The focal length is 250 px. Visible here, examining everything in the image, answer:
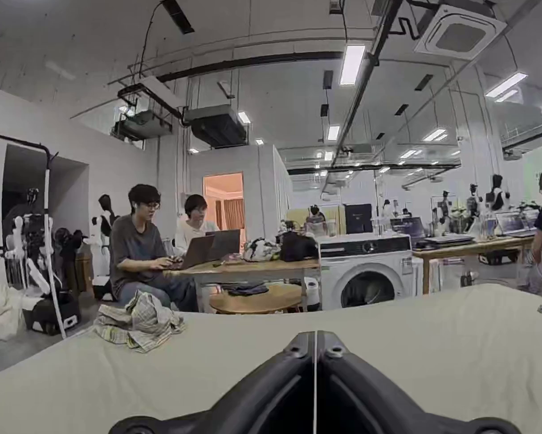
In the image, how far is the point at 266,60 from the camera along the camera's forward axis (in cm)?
369.3

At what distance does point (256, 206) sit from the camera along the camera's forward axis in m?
6.51

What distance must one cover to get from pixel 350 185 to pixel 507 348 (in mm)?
8191

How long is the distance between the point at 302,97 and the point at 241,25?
364.9 centimetres

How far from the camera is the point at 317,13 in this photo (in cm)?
407.2

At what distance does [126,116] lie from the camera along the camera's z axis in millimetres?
4956

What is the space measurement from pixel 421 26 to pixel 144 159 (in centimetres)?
628.3

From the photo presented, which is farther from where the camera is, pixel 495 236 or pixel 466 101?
pixel 466 101

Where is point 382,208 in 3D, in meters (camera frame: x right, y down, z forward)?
(3.642, -0.282, 7.750)

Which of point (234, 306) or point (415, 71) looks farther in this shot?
point (415, 71)

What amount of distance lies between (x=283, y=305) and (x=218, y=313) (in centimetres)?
45.8

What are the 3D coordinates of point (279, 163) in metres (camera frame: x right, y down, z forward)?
(0.241, -1.583, 7.393)

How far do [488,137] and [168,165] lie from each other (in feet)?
27.33

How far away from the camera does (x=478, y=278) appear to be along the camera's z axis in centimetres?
263.8

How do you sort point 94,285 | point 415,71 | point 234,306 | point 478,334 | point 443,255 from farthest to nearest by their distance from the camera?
point 415,71 > point 94,285 > point 234,306 > point 443,255 > point 478,334

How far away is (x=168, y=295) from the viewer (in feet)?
5.62

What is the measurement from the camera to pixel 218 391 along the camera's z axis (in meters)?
0.52

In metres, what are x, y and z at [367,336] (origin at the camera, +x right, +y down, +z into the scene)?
(0.314, 0.405, 0.749)

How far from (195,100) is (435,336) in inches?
273.10

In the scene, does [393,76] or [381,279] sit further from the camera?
[393,76]

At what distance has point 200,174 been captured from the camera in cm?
658.8

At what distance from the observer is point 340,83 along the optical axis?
4.08 m

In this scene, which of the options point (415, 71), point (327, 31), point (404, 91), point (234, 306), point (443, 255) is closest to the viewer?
point (443, 255)
